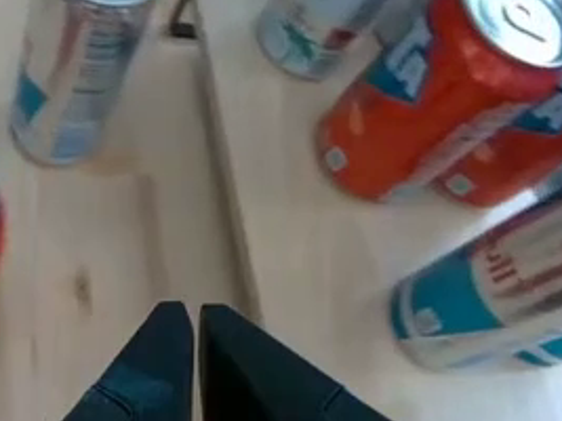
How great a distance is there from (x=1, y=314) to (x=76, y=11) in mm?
154

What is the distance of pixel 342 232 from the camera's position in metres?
0.37

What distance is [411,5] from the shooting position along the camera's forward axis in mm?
372

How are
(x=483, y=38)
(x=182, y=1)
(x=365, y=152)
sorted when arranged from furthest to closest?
(x=182, y=1)
(x=365, y=152)
(x=483, y=38)

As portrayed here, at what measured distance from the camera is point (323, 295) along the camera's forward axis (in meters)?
0.35

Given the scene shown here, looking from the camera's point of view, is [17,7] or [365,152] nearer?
[365,152]

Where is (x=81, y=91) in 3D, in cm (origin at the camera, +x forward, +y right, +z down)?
(30.9, -9.3, -5.6)

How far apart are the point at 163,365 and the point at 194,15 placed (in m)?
0.36

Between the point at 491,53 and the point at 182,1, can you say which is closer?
the point at 491,53

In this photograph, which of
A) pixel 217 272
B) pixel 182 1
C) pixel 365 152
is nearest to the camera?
pixel 365 152

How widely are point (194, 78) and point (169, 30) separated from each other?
0.128ft

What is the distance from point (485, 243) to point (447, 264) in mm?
26

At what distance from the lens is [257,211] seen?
35.9 centimetres

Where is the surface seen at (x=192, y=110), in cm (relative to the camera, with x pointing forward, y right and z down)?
(42.4, -5.6, -6.2)

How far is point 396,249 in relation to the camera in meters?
0.38

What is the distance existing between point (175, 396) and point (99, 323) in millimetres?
284

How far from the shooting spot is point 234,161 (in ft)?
1.20

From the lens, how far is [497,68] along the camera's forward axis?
0.30 metres

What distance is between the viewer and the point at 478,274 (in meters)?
0.31

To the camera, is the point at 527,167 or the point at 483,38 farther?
the point at 527,167

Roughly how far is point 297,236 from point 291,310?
0.04 meters

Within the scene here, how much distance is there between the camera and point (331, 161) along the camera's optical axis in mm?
375

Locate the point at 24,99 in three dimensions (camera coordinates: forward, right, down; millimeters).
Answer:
(326, -128, -56)
